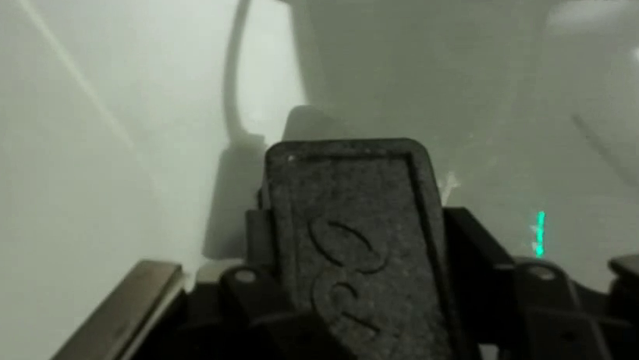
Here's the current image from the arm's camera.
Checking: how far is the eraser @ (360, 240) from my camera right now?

15.8 centimetres

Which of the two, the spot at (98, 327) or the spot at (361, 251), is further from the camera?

the spot at (361, 251)

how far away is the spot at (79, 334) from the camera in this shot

9.7 centimetres

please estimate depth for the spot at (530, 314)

10.7 centimetres

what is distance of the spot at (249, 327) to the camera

10.1 centimetres

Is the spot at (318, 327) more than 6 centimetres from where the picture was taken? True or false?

true

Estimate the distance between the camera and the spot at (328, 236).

15.7 centimetres

